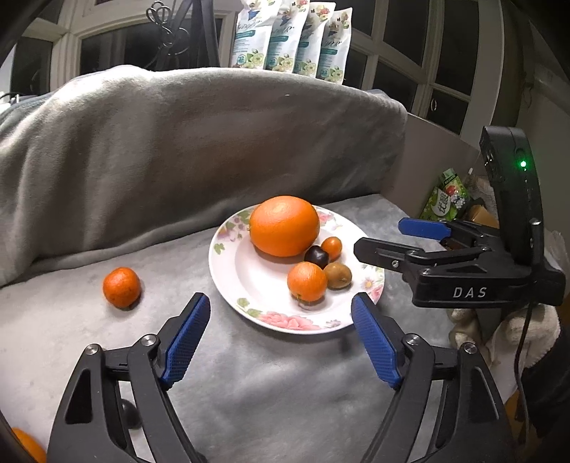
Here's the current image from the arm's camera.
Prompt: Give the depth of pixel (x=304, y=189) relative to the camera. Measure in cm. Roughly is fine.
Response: Approx. 32 centimeters

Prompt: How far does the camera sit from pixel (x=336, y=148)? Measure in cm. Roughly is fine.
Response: Approx. 30 centimeters

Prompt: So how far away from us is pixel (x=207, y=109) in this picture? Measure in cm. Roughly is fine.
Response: Approx. 18 centimeters

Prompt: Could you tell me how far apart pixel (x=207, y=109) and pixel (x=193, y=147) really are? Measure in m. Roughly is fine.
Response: Approx. 0.04 meters

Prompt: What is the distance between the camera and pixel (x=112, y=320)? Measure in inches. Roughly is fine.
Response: Approx. 6 inches

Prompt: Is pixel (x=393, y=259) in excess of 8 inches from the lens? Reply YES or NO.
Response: NO

